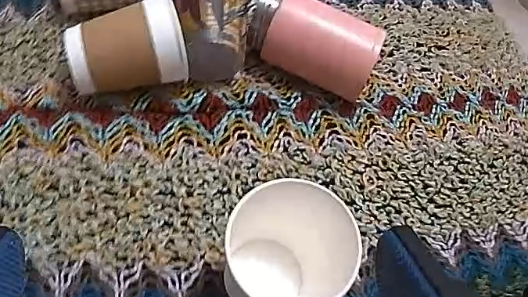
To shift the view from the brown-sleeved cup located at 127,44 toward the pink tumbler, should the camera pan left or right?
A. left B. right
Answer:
B.
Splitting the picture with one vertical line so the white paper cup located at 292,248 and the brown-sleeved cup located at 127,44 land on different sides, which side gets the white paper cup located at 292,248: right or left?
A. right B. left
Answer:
A.
